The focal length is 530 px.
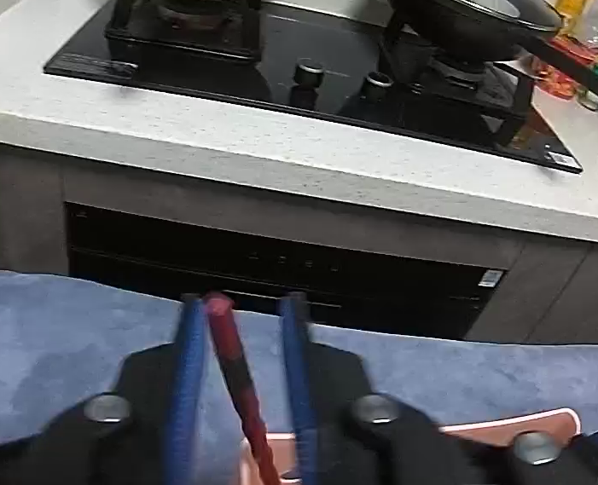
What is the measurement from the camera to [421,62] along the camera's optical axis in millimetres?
785

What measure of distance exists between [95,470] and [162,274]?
624 millimetres

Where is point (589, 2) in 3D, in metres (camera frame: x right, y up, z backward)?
(0.682, 0.512, -0.972)

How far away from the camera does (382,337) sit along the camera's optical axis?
1.528 ft

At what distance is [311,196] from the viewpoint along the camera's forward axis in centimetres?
58.7

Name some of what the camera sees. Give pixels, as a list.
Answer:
- red chopstick (250, 412)

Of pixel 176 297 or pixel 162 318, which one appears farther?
pixel 176 297

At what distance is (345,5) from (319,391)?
101.2 centimetres

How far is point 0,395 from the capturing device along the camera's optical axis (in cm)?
32.8

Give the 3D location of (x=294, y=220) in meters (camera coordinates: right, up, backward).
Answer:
(-0.005, 0.026, -0.612)

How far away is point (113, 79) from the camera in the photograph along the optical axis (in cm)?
57.9

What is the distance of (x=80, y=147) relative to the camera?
0.519m

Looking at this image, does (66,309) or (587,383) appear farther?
(587,383)

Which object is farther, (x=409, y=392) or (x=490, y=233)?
(x=490, y=233)

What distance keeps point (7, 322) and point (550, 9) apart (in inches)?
34.48

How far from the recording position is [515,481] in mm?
72

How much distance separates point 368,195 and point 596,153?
0.496m

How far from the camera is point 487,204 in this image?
595mm
